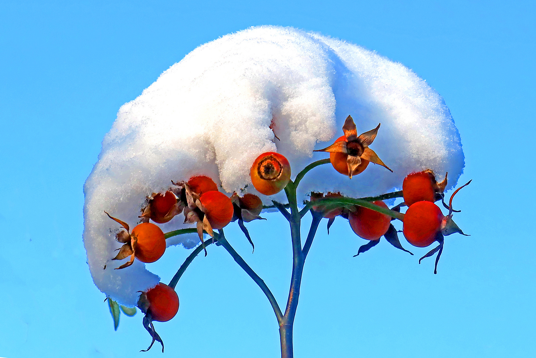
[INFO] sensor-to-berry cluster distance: 9.0 inches
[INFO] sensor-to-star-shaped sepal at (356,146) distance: 9.3 inches
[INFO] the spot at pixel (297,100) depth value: 9.7 inches
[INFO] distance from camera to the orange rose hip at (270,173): 9.0 inches
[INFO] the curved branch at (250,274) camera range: 11.0 inches
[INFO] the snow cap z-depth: 9.3 inches
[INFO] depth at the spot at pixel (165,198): 9.8 inches
